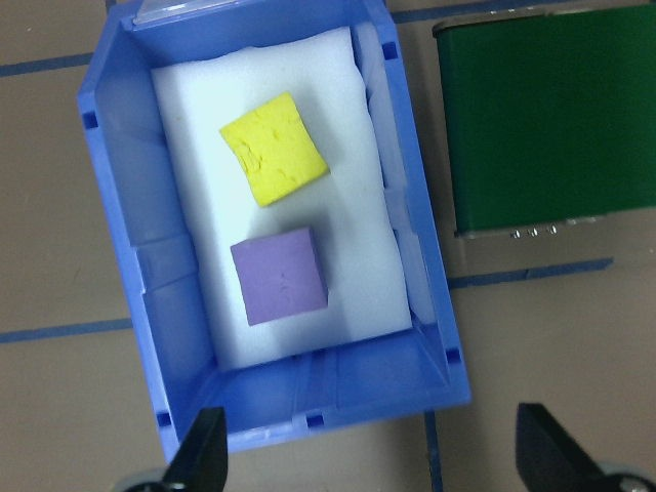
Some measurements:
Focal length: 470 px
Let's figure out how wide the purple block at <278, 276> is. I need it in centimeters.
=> Something like 5.8 centimeters.
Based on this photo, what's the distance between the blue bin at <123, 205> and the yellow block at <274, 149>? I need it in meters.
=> Close to 0.107 meters.
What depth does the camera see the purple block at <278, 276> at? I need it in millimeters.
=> Looks like 340 millimeters.
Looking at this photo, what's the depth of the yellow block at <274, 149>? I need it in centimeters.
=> It's about 33.7 centimeters away.
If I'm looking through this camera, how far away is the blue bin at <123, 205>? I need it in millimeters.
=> The depth is 297 millimeters.
